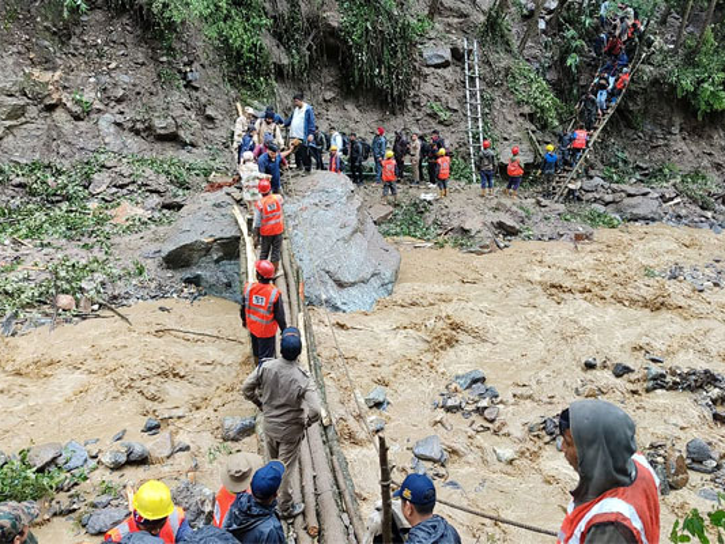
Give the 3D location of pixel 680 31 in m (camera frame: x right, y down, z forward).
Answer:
(10.35, -7.80, 17.36)

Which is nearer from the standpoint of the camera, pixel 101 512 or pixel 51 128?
pixel 101 512

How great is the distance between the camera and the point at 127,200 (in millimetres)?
11753

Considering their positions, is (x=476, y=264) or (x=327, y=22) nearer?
(x=476, y=264)

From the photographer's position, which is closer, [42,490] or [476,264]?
[42,490]

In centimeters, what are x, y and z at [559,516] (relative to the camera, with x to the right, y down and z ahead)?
(185, 229, 506)

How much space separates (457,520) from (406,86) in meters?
14.5

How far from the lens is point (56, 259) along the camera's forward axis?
31.4ft

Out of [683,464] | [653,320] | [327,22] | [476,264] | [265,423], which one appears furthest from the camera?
[327,22]

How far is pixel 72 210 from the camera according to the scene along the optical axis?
11315mm

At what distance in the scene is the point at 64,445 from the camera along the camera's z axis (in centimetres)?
542

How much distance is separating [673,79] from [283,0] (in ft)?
40.6

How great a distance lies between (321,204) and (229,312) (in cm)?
312

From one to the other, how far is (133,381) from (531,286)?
288 inches

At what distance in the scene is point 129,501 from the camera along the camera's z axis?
14.4 feet

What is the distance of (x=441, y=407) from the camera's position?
6.87m

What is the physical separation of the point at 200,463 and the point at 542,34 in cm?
1911

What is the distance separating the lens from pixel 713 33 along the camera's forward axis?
59.0ft

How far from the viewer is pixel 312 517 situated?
4154 mm

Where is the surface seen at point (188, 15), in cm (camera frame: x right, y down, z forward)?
(-440, -650, 1410)

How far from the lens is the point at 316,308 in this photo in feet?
30.4

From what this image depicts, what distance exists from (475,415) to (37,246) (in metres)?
8.16

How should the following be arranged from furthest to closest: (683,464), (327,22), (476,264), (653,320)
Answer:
(327,22), (476,264), (653,320), (683,464)
